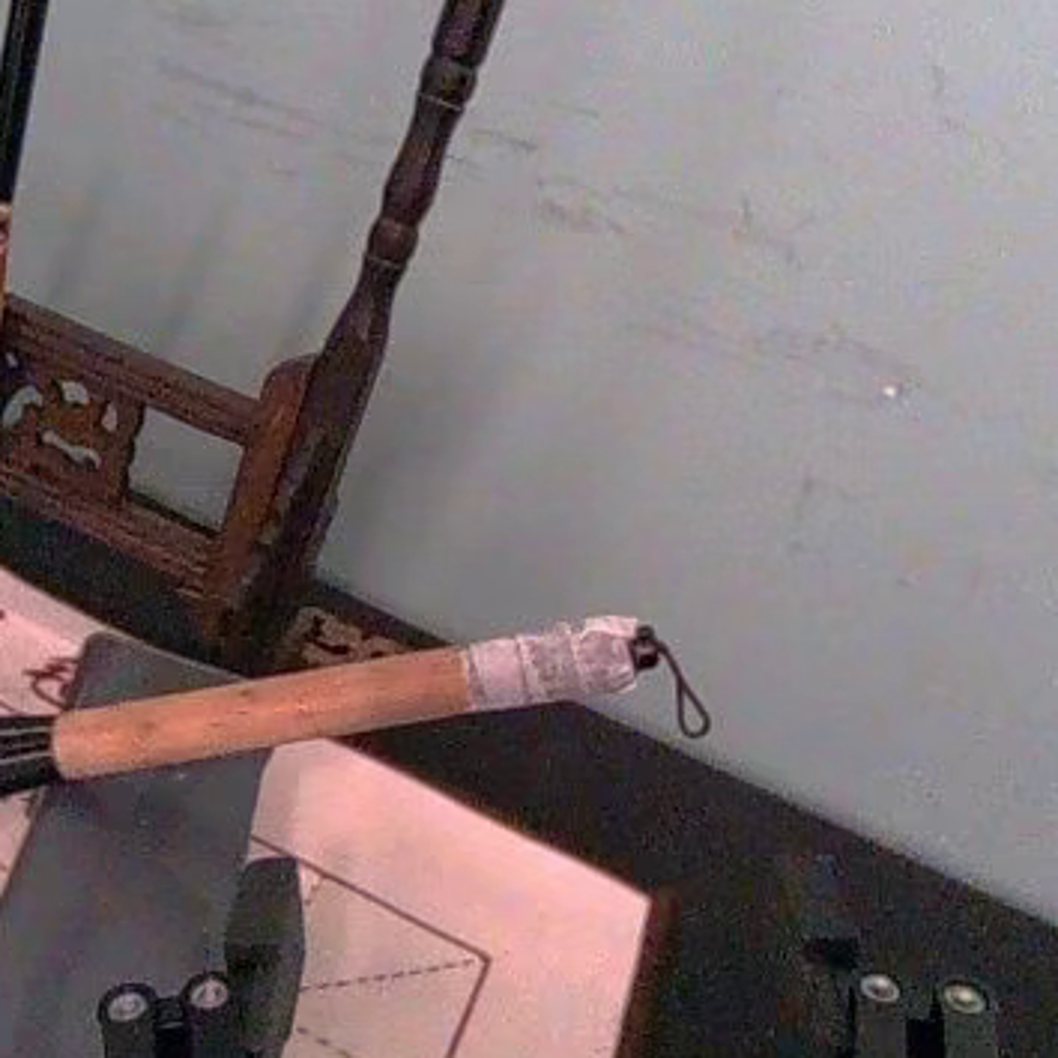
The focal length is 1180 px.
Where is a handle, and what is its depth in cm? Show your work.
Position in the image: (572, 661)
Opposite edges: (55, 744), (636, 650)
Span in the image = sqrt((636 - 55)^2 + (744 - 650)^2) = 589 px
Actual span: about 11.1 cm
Distance = focal length * actual span / span in the image = 1180 * 11.1 / 589 = 22.2 cm
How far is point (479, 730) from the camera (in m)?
0.41
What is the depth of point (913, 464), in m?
0.39
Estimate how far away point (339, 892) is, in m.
0.32
